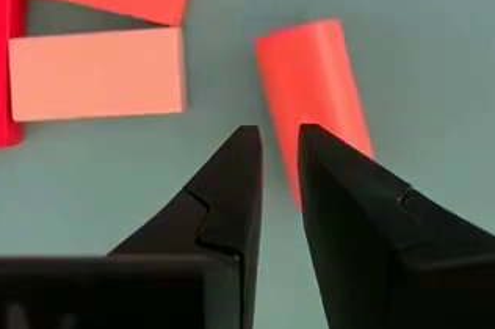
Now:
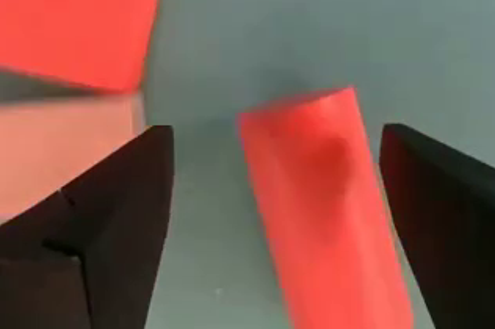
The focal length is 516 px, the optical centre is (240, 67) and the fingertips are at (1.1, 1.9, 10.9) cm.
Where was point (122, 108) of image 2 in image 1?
[171, 36]
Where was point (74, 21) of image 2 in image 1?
out of view
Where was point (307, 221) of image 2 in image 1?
[301, 115]
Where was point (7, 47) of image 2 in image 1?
out of view
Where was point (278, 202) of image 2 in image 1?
[281, 102]
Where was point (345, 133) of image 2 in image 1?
[330, 53]
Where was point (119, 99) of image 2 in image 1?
[168, 30]
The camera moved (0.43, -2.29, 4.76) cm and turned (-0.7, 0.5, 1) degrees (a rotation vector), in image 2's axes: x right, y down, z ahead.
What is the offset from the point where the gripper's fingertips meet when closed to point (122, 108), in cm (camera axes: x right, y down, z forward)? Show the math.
In image 1: (171, 36)
Lens distortion: small
With the camera's turn undone = (171, 36) rotated by (0.7, -0.5, -1) degrees = (166, 31)
Disparity in y = 31 - 108 = -77 px
Pixels from centre = 31 - 67 = -36 px
Depth = (focal length · move down - pixels from centre · move ahead) / disparity = (516 · (-2.29) - (-36) · 4.76) / (-77) = (-1181.64 - (-171.36)) / (-77) = -1010.28 / (-77) = 13.1 cm
Right of the camera = (x - centre x) · depth / focal length = (122 - 240) · 13.1 / 516 = -3.0 cm
Down from the camera = (y - centre y) · depth / focal length = (108 - 67) · 13.1 / 516 = 1.0 cm
Offset = (right, down, depth) - fingertips = (-3.0, 1.0, 13.1) - (1.1, 1.9, 10.9) = (-4.1, -0.9, 2.2) cm
Is that point where the fingertips would close? no
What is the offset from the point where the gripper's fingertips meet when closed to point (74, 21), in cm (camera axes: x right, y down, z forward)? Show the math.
In image 1: out of view, so can't triangulate
Estimated depth ≈ 13.1 cm
Right of the camera = (x - centre x) · depth / focal length = (74 - 240) · 13.1 / 516 = -4.2 cm
Down from the camera = (y - centre y) · depth / focal length = (21 - 67) · 13.1 / 516 = -1.2 cm
Offset = (right, down, depth) - fingertips = (-4.2, -1.2, 13.1) - (1.1, 1.9, 10.9) = (-5.3, -3.1, 2.2) cm
Is that point where the fingertips would close? no
